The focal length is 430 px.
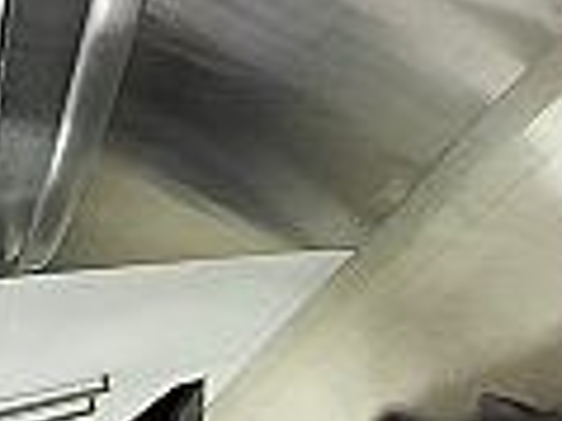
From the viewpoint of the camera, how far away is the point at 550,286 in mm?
763

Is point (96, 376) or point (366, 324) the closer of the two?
point (96, 376)

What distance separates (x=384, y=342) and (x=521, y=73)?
0.63 metres

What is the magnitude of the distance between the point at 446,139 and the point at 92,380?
0.84 m

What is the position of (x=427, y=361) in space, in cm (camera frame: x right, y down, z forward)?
(31.5, 32.6, 92.4)

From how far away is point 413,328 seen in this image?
95.1cm

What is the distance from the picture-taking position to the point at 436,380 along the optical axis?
0.91 m

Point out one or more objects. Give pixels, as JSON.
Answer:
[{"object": "bar handle", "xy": [82, 115]}]

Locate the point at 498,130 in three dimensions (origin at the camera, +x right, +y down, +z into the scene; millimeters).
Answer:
(416, -154, 827)

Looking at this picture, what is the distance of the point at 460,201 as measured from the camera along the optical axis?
2.884ft

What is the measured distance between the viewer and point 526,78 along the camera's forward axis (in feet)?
2.60

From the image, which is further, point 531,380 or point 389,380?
point 389,380

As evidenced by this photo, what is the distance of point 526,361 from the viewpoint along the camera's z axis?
30.88 inches

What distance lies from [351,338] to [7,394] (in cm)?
74.6

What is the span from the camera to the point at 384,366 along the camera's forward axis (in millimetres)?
1004

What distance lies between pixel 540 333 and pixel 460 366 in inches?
6.79

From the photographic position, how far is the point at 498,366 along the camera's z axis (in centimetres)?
81.9
